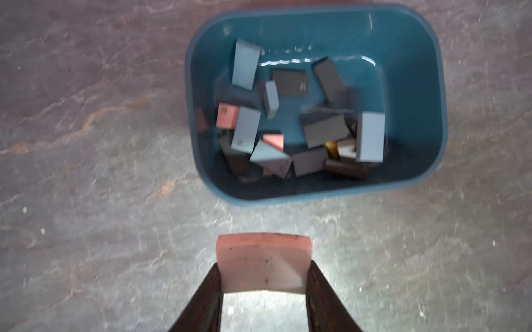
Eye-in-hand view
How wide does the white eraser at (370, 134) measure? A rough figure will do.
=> roughly 3 cm
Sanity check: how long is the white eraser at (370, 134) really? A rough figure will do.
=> roughly 5 cm
